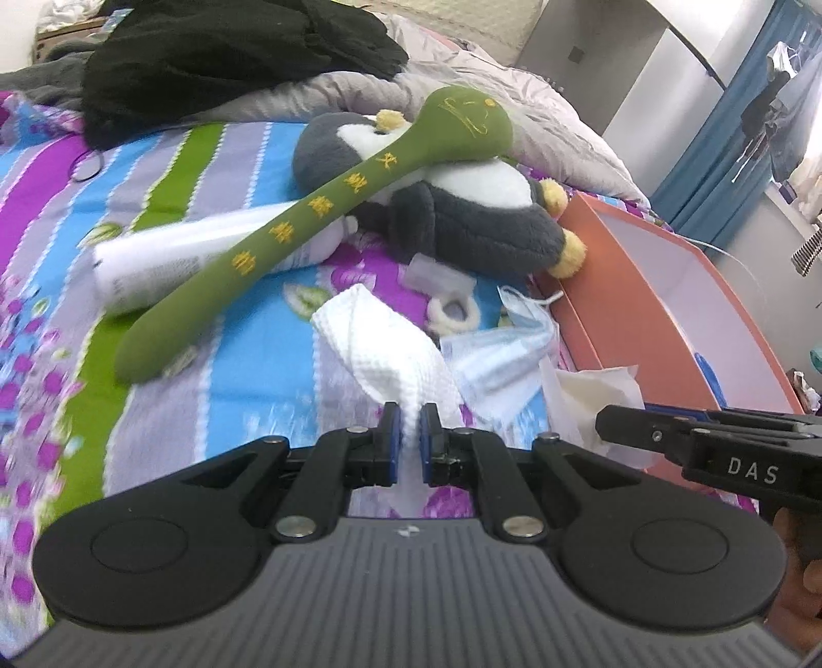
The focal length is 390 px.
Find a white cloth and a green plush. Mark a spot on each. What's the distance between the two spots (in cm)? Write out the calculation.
White cloth: pixel (392, 358), depth: about 17.1 cm
Green plush: pixel (461, 124), depth: about 34.1 cm
Offset across the image: about 21.9 cm
Depth offset = 34.1 - 17.1 = 17.0 cm
Total distance = sqrt(offset across the image^2 + depth offset^2) = sqrt(21.9^2 + 17.0^2) = 27.7 cm
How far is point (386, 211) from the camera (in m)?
0.356
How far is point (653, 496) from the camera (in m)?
0.060
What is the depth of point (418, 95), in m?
0.526
